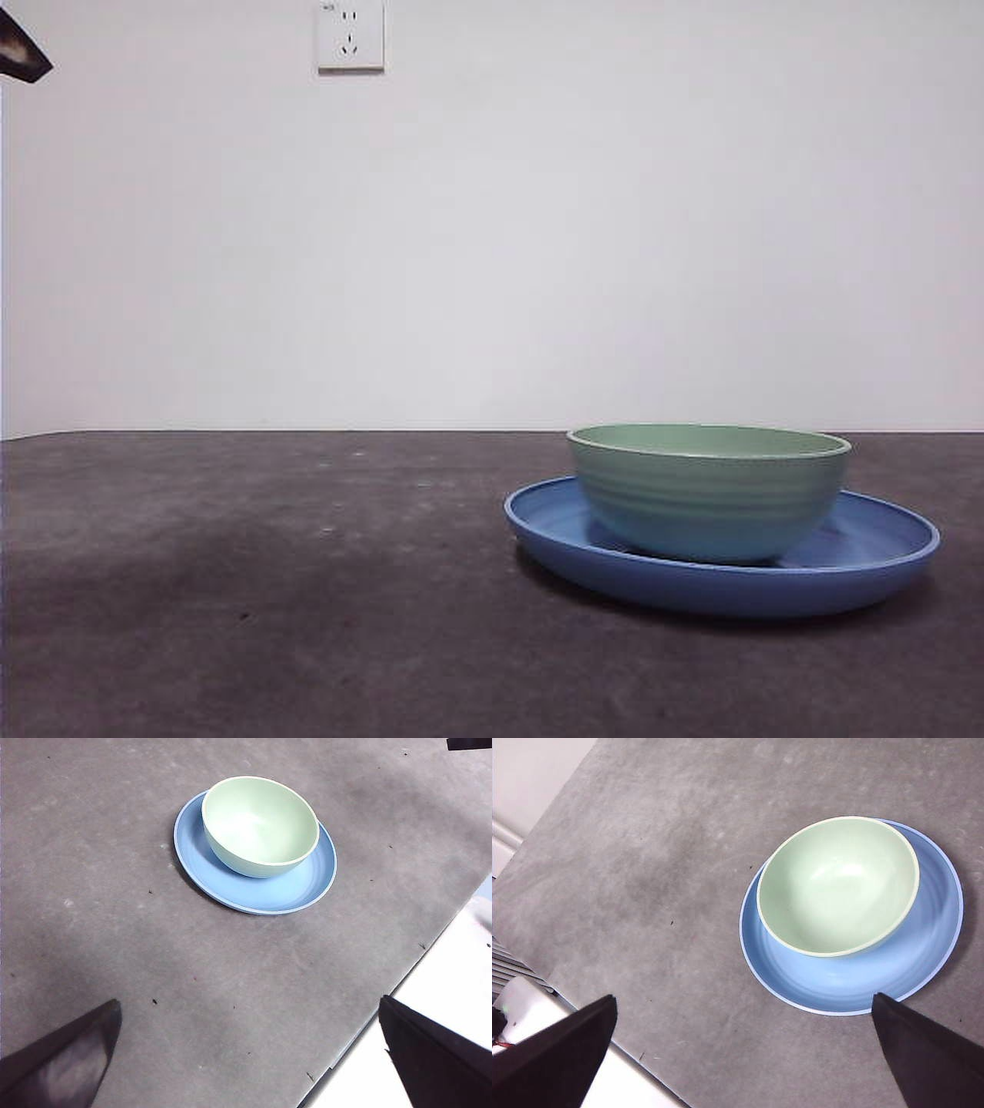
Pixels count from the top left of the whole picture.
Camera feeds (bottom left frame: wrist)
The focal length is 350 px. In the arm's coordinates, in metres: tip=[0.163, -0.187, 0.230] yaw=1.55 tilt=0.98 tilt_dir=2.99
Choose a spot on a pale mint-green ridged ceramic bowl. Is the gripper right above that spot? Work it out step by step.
Pale mint-green ridged ceramic bowl: at (259, 826)
Going straight down, the gripper lands at: (205, 1101)
Error right in the image ≈ 0.046 m
Error up in the image ≈ 0.322 m
Image right, in the arm's axes = (cos(yaw), sin(yaw)) = (cos(1.55), sin(1.55)) = (0.021, 1.000)
Image up, in the arm's axes = (-sin(yaw), cos(yaw)) = (-1.000, 0.021)
Move = error right × image right + error up × image up = 0.046 × (0.021, 1.000) + 0.322 × (-1.000, 0.021) = (-0.321, 0.053) m
New position = tip + move = (0.163, -0.187) + (-0.321, 0.053) = (-0.158, -0.134) m
Length of the move = √((-0.321)² + 0.053²) = 0.325 m
Lined up (within 0.02 m)? 0.325 ≥ 0.02, so no
